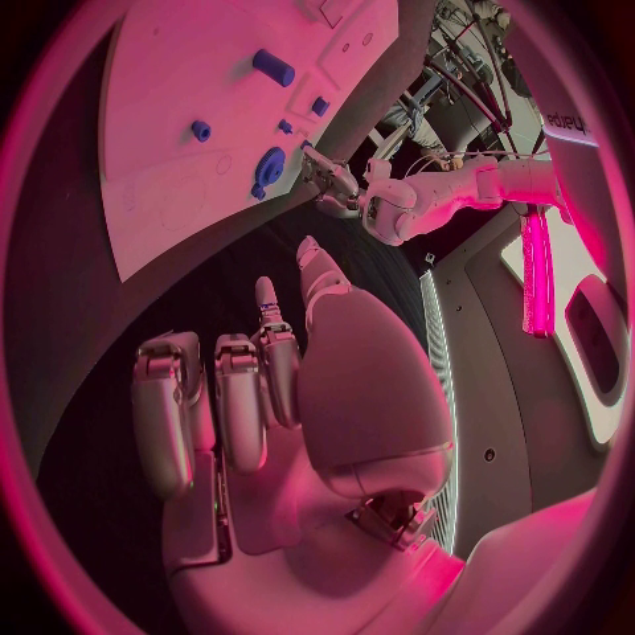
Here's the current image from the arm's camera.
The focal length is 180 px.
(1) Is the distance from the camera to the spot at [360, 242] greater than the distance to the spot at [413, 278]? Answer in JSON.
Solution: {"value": false}
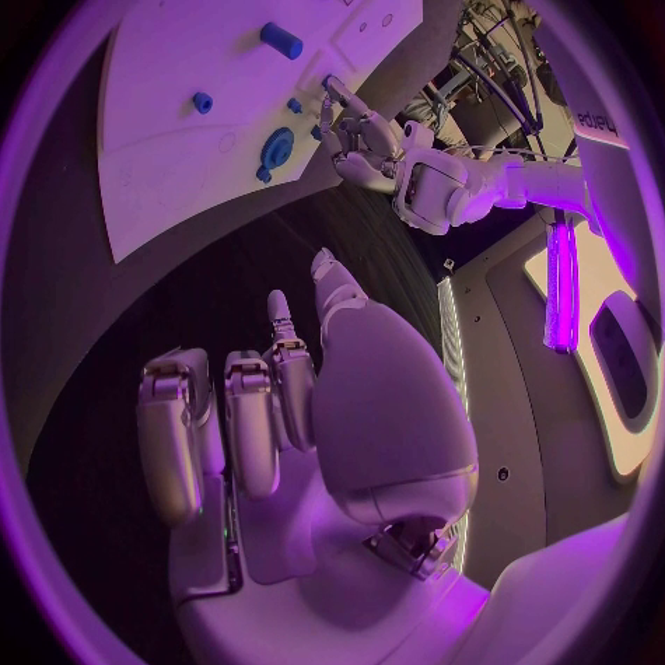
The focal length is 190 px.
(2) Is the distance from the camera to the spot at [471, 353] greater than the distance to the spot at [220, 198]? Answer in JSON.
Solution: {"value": true}
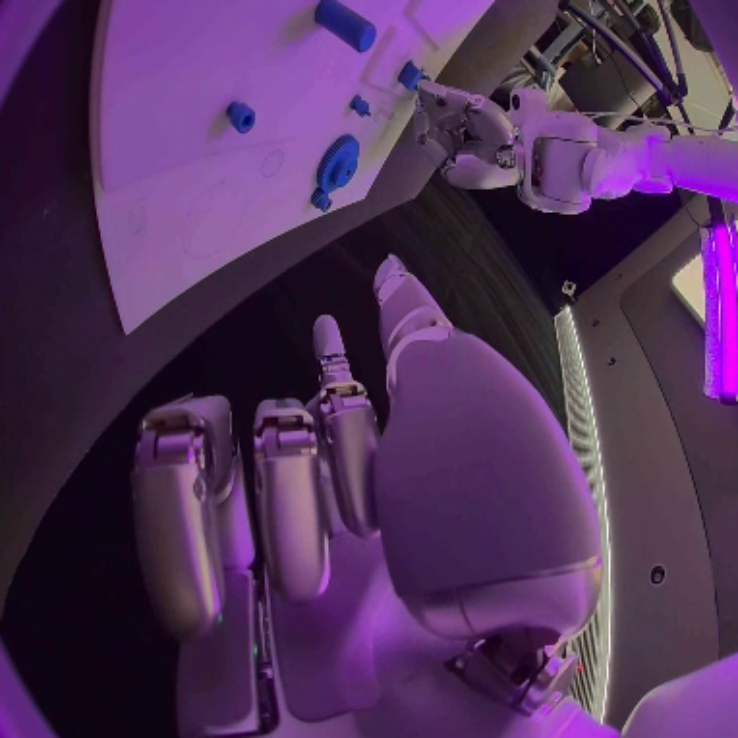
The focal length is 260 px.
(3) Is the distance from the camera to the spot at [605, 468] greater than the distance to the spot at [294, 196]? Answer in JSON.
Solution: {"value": true}
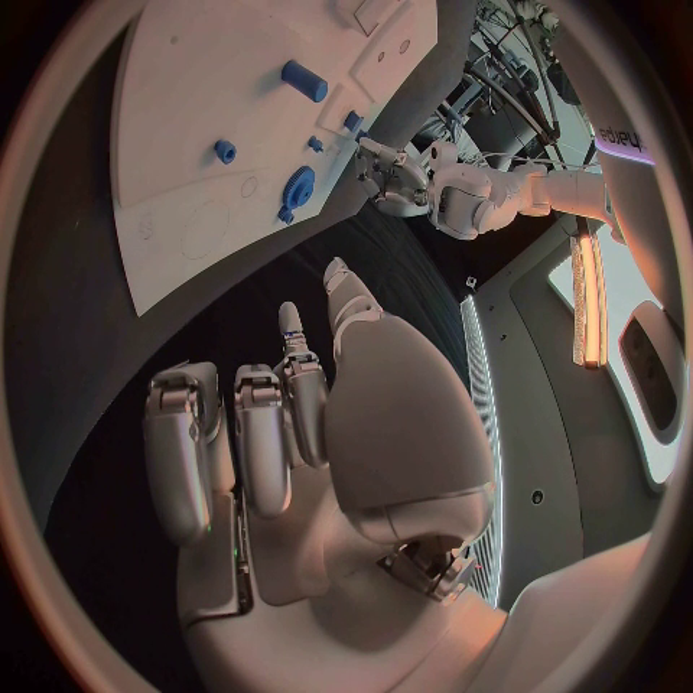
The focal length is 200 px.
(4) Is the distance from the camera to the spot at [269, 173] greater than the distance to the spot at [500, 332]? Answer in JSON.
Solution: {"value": false}
